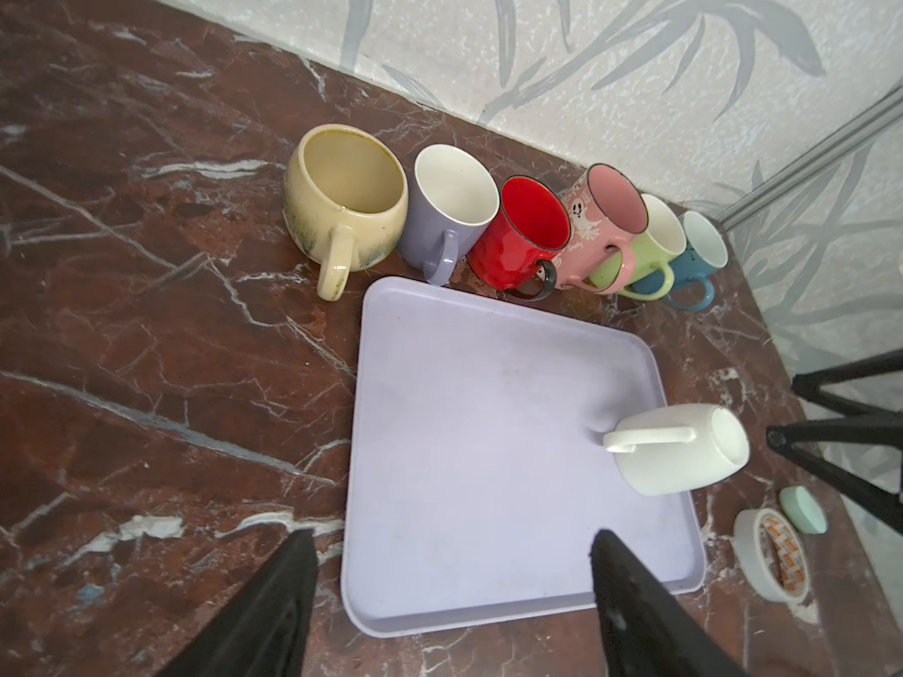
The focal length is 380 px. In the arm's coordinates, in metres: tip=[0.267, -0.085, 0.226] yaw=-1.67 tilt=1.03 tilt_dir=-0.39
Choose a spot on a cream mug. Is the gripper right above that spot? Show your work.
Cream mug: at (345, 184)
Going straight down, the gripper lands at: (322, 561)
Offset right in the image ≈ -0.030 m (measured parallel to the ground, though from here the point appears right of the landing spot)
Offset up in the image ≈ 0.285 m
Image right, in the arm's axes = (cos(yaw), sin(yaw)) = (cos(-1.67), sin(-1.67)) = (-0.099, -0.995)
Image up, in the arm's axes = (-sin(yaw), cos(yaw)) = (0.995, -0.099)
Move = offset right * image right + offset up * image up = -0.030 * (-0.099, -0.995) + 0.285 * (0.995, -0.099) = (0.287, 0.002) m
Target = tip + move = (0.267, -0.085) + (0.287, 0.002) = (0.554, -0.083) m
Length of the move = sqrt(0.287^2 + 0.002^2) = 0.287 m
Lined up (within 0.02 m)? 0.287 >= 0.02, so no
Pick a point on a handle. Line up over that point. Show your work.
Handle: at (342, 247)
Going straight down, the gripper lands at: (322, 561)
Offset right in the image ≈ -0.027 m (measured parallel to the ground, though from here the point appears right of the landing spot)
Offset up in the image ≈ 0.191 m
Image right, in the arm's axes = (cos(yaw), sin(yaw)) = (cos(-1.67), sin(-1.67)) = (-0.099, -0.995)
Image up, in the arm's axes = (-sin(yaw), cos(yaw)) = (0.995, -0.099)
Move = offset right * image right + offset up * image up = -0.027 * (-0.099, -0.995) + 0.191 * (0.995, -0.099) = (0.193, 0.008) m
Target = tip + move = (0.267, -0.085) + (0.193, 0.008) = (0.460, -0.077) m
Length of the move = sqrt(0.193^2 + 0.008^2) = 0.193 m
Lined up to begin with (within 0.02 m)? 0.193 >= 0.02, so no
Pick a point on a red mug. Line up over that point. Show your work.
Red mug: at (526, 215)
Going straight down, the gripper lands at: (322, 561)
Offset right in the image ≈ 0.161 m
Offset up in the image ≈ 0.317 m
Image right, in the arm's axes = (cos(yaw), sin(yaw)) = (cos(-1.67), sin(-1.67)) = (-0.099, -0.995)
Image up, in the arm's axes = (-sin(yaw), cos(yaw)) = (0.995, -0.099)
Move = offset right * image right + offset up * image up = 0.161 * (-0.099, -0.995) + 0.317 * (0.995, -0.099) = (0.299, -0.192) m
Target = tip + move = (0.267, -0.085) + (0.299, -0.192) = (0.566, -0.277) m
Length of the move = sqrt(0.299^2 + (-0.192)^2) = 0.355 m
Lined up to begin with (within 0.02 m)? 0.355 >= 0.02, so no
